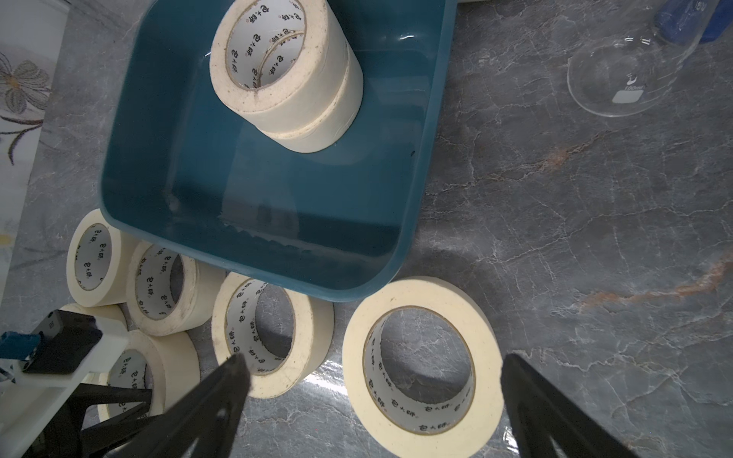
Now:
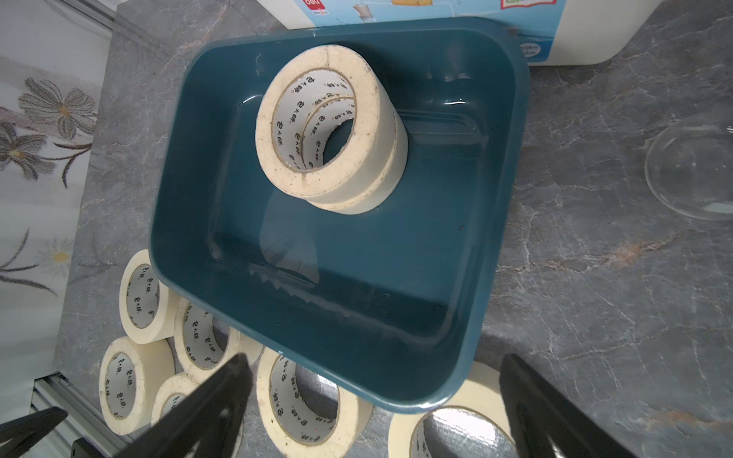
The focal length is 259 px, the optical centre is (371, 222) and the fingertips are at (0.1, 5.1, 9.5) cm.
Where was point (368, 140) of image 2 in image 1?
[317, 52]
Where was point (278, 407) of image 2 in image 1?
[234, 345]
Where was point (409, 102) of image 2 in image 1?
[364, 40]
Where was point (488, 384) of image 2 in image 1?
[435, 281]
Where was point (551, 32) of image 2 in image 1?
out of view
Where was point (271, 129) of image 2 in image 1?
[225, 55]
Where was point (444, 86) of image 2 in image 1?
[394, 22]
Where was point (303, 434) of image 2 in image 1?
[260, 368]
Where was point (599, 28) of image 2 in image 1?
out of view
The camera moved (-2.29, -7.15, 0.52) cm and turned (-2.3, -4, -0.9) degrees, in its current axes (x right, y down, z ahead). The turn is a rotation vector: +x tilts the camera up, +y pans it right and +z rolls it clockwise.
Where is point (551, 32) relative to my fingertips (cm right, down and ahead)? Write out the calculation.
Match in image 1: out of view, so can't triangulate
Depth by eye ≈ 16.8 cm
Right of the camera ≈ 11.7 cm
Down from the camera ≈ -11.6 cm
Offset = (right, down, depth) − fingertips = (11.7, -11.6, 16.8) − (0.1, 5.1, 9.5) = (11.6, -16.7, 7.3) cm
If I closed now, would that point be between the fingertips? no
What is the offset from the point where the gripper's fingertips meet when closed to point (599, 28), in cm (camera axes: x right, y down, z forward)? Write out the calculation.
Match in image 1: out of view, so can't triangulate
Depth by eye ≈ 15.9 cm
Right of the camera ≈ 14.1 cm
Down from the camera ≈ -11.2 cm
Offset = (right, down, depth) − fingertips = (14.1, -11.2, 15.9) − (0.1, 5.1, 9.5) = (14.0, -16.3, 6.4) cm
If I closed now, would that point be between the fingertips? no
